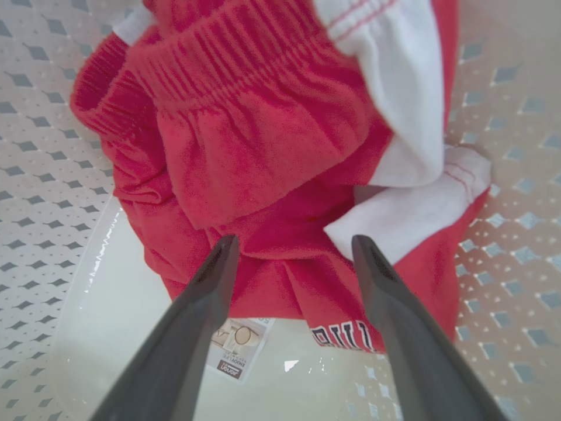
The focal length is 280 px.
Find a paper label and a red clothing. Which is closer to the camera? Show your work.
Paper label: at (234, 348), depth ≈ 18.5 cm
Red clothing: at (256, 147), depth ≈ 8.1 cm
Depths: 8.1 < 18.5
Closer to the camera: red clothing
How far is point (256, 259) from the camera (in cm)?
13.3
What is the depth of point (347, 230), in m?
0.115
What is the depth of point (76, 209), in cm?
16.0
